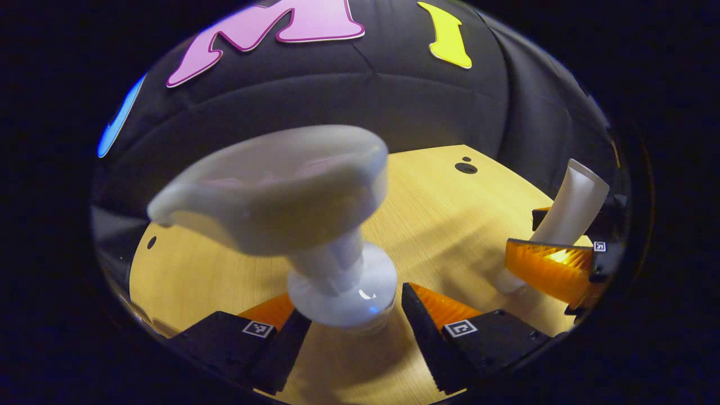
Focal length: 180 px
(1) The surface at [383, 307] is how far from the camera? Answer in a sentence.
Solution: Its depth is about 8.7 cm.
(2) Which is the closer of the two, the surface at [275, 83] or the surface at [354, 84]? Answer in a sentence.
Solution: The closer one is the surface at [275, 83].
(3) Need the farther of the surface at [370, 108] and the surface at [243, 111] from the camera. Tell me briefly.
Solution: The surface at [370, 108], by depth.
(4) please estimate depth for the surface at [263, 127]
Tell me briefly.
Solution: 28.4 cm, roughly.
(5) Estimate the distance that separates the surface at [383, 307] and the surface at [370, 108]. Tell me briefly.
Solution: About 37.7 cm, straight-line.
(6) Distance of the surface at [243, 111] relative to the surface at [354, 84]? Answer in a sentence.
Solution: The distance is about 21.8 cm.
